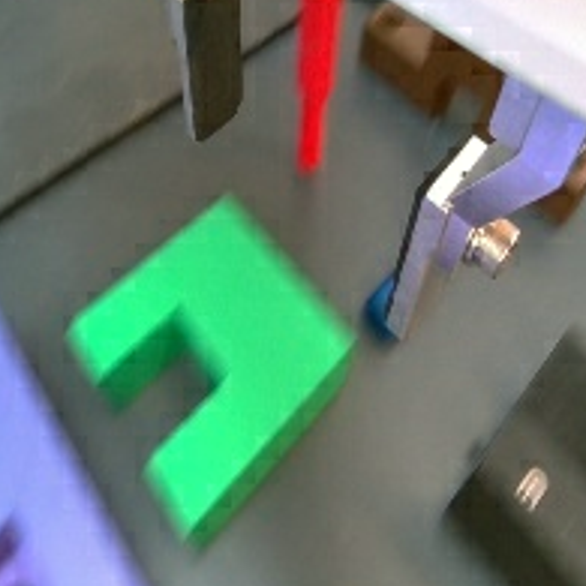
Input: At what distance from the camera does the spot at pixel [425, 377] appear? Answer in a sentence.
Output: The spot at pixel [425, 377] sits about 25.9 cm away.
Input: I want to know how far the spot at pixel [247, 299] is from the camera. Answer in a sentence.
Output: It's about 23.9 cm away.
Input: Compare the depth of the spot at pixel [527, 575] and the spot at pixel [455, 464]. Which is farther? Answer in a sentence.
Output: The farther one is the spot at pixel [455, 464].
